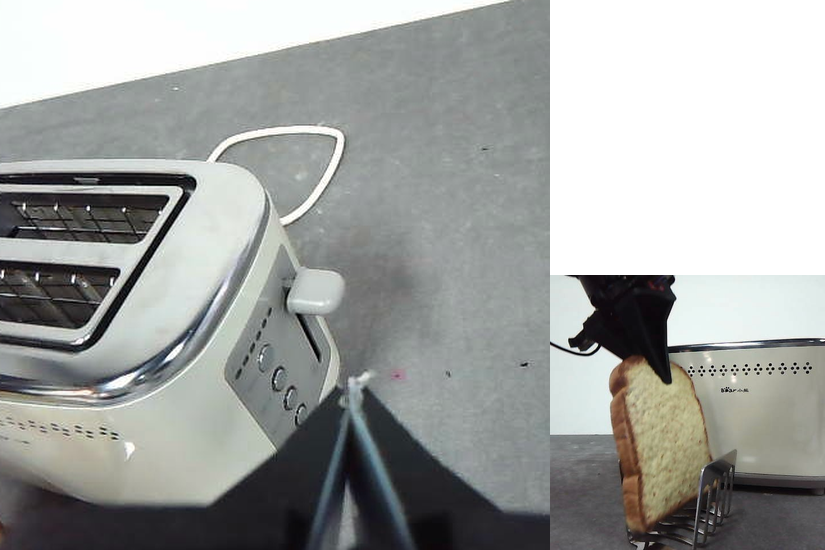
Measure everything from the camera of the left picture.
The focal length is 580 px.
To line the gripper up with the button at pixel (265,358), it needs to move 0.048 m left.
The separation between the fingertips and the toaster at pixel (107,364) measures 0.154 m.
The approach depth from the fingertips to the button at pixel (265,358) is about 0.147 m.
